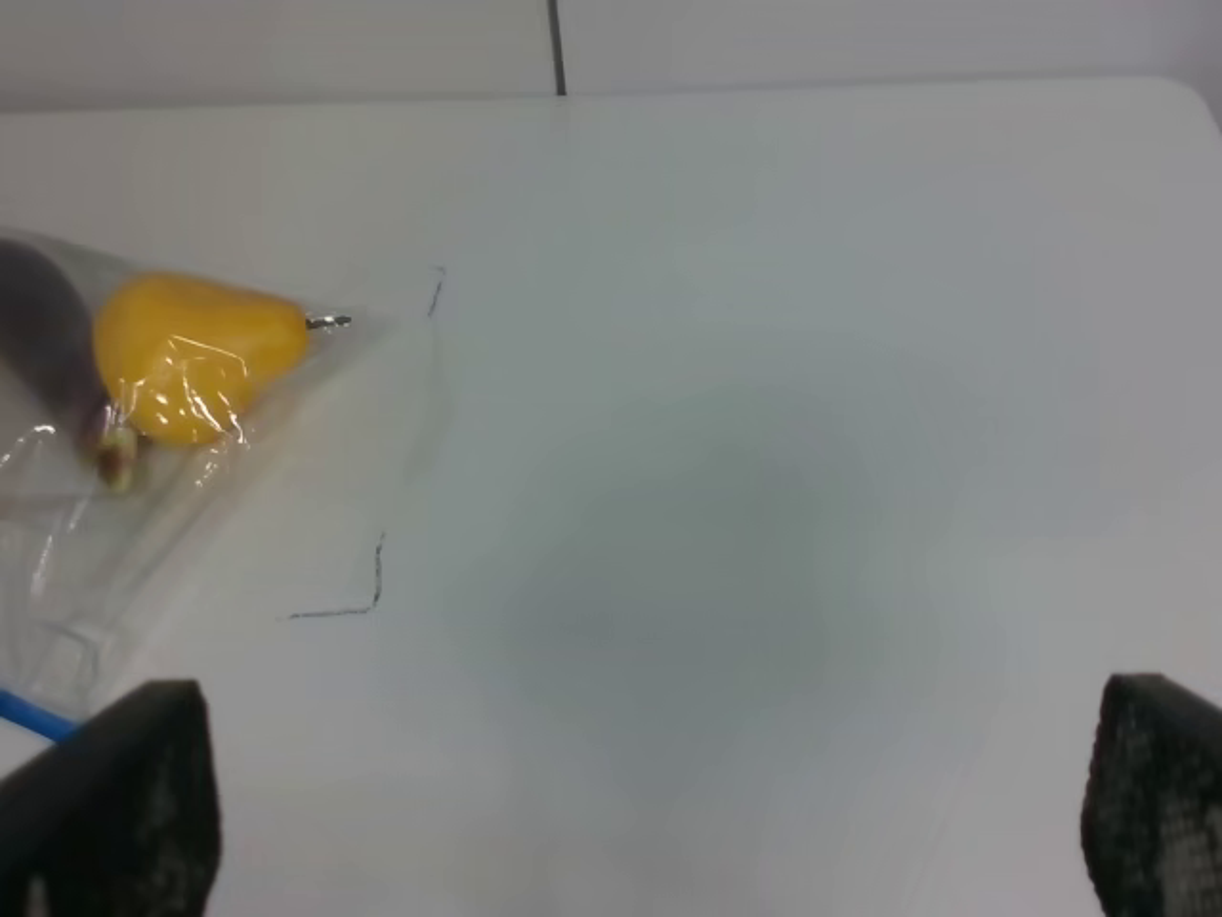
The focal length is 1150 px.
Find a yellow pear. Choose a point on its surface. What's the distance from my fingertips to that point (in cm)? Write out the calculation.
Where the fingertips would meet: at (652, 761), depth ~ 12.0 cm
Yellow pear: at (193, 354), depth ~ 49.7 cm
Ahead = object depth - fingertip depth = 49.7 - 12.0 = 37.7 cm
Right of the fingertips ~ -18.2 cm
Down from the fingertips ~ -7.9 cm
Total distance = sqrt(ahead**2 + right**2 + down**2) = sqrt(37.7**2 + (-18.2)**2 + (-7.9)**2) = 42.6 cm
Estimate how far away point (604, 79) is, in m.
0.703
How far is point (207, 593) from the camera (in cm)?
47.3
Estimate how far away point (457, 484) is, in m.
0.501
